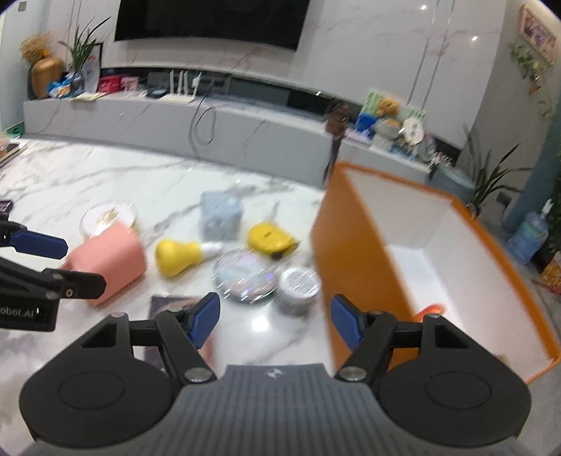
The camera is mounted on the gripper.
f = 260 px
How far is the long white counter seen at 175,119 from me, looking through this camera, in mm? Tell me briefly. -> Close to 1308 mm.
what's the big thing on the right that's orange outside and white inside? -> an open box
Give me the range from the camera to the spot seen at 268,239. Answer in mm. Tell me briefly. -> About 321 mm.
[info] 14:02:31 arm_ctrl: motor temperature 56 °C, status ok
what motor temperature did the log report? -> the log reported a motor temperature of 56 °c.
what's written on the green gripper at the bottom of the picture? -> the gripper at the bottom is black, not green, and i can't see any writing on it.
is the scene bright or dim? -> bright
